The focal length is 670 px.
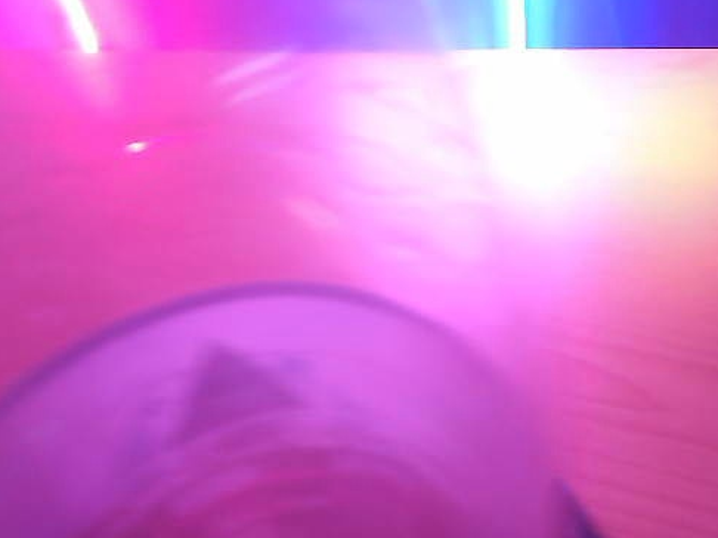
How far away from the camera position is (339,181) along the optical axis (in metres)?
0.41

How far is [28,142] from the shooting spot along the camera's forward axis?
1.837ft

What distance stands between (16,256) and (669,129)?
39.1 centimetres

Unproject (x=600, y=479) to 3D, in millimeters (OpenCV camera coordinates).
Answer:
(75, 65, 209)

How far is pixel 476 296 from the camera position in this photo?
0.967 feet

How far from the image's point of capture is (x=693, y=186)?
339 mm

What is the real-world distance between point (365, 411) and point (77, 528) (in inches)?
4.01

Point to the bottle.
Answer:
(257, 464)

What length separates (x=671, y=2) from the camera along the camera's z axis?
4.982 feet

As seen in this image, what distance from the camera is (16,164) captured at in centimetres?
52.0

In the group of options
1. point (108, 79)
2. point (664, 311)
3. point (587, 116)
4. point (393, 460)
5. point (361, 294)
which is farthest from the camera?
point (108, 79)

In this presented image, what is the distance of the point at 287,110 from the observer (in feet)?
1.75

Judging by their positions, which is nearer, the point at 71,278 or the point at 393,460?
the point at 393,460

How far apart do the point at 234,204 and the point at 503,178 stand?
160 mm

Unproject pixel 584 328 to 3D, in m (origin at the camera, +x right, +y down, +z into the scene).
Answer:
(0.090, 0.024, 0.266)

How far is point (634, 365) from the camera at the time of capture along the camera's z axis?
0.804 feet

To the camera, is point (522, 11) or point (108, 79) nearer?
point (108, 79)

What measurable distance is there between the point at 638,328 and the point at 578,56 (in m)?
0.34
